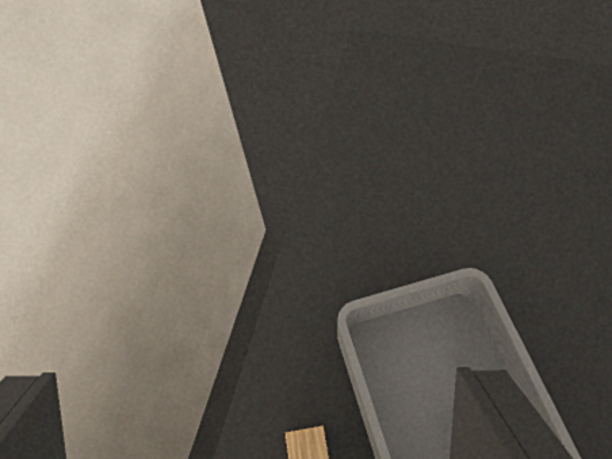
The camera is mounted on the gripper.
**Is the gap between the camera and the block at (x=308, y=458) smaller than 0.86 m?
(A) No (B) Yes**
B

**For my depth test, please say which of pixel (x=238, y=251) and the tray at (x=421, y=374) is the farther object.
(A) the tray at (x=421, y=374) (B) pixel (x=238, y=251)**
B

**please estimate depth for pixel (x=337, y=11)
(A) 0.848 m (B) 1.505 m (C) 2.669 m (D) 4.734 m**
B

**How far from the camera would you say pixel (x=446, y=183) is?
(A) 0.258 m (B) 0.469 m**
B

**How far does the camera sit from pixel (x=554, y=19)?
(A) 2.986 m (B) 1.439 m**
B

**Need to know if pixel (x=360, y=29) is further from the camera than pixel (x=420, y=402).
(A) No (B) Yes**
B

